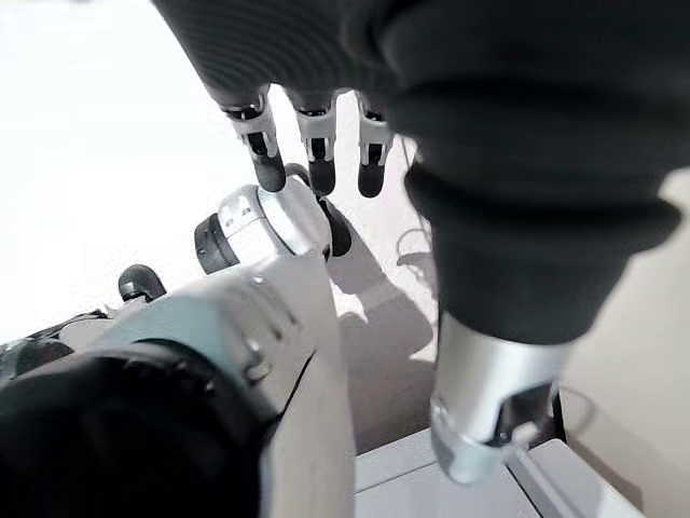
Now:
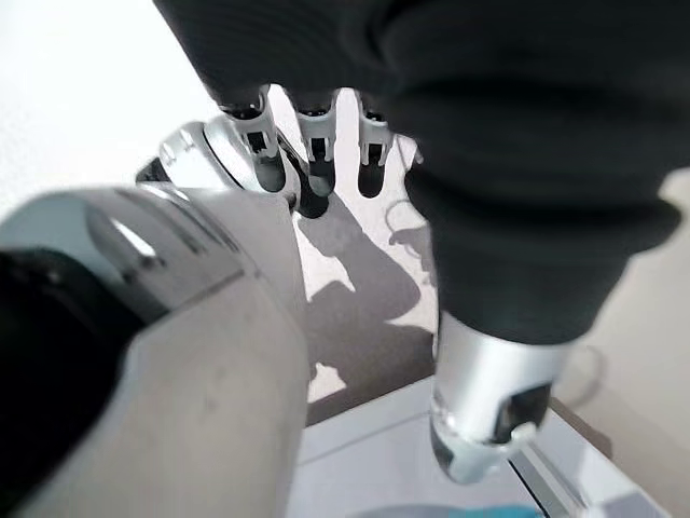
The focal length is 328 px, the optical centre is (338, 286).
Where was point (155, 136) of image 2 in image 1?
[196, 181]
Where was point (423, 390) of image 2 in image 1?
hidden
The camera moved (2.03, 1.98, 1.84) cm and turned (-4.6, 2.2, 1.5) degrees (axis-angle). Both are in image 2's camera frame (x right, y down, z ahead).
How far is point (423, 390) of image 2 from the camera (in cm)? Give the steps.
In image 1: hidden, so can't triangulate
Depth by eye ~ 68.2 cm
